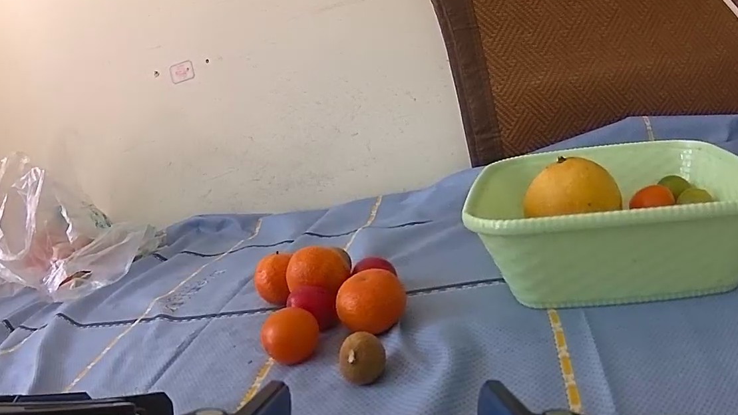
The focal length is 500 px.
- gripper opening for the brown fruit (centimetres): 2.2
- depth of the brown fruit (centimetres): 21.9
